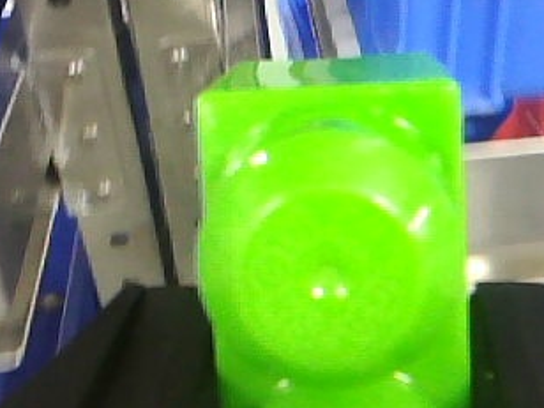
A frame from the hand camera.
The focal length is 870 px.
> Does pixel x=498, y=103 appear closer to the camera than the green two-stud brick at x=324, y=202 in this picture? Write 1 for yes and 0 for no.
0
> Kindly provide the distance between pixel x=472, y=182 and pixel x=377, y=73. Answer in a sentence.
Measured in 3D, the distance from pixel x=472, y=182 to pixel x=377, y=73 is 330 millimetres.
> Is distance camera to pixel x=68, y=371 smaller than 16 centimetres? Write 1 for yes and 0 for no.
1
